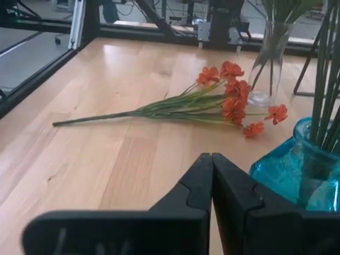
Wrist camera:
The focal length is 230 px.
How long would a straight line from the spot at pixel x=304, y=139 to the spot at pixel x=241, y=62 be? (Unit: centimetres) A string stretched from the spot at pixel x=304, y=139 to the spot at pixel x=241, y=62 would measure 46.5 cm.
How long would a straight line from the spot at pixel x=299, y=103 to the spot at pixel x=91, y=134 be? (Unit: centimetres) A string stretched from the spot at pixel x=299, y=103 to the spot at pixel x=91, y=134 would measure 37.1 cm.
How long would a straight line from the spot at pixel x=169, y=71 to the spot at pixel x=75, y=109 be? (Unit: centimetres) A string stretched from the spot at pixel x=169, y=71 to the spot at pixel x=75, y=109 would measure 21.3 cm.
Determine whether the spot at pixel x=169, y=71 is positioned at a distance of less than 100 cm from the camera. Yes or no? yes
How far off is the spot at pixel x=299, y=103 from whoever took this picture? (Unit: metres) Looking through the camera, the spot at pixel x=299, y=103 is about 0.418 m away.
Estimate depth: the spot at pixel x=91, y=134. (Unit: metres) The range from the camera to the spot at pixel x=91, y=134 is 0.332 m.
